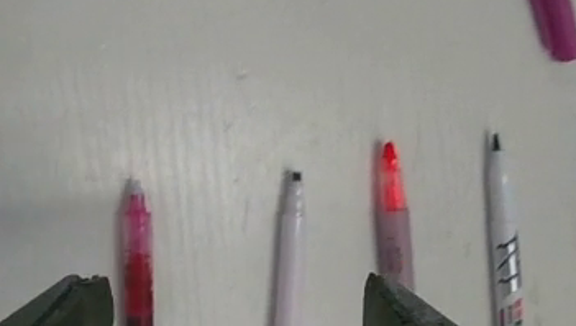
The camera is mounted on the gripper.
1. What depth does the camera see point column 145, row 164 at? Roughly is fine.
9 inches
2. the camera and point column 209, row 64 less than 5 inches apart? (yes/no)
no
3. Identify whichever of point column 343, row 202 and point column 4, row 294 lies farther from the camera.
point column 343, row 202
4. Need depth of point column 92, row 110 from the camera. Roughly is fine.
9 inches
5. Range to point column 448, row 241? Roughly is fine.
12 inches
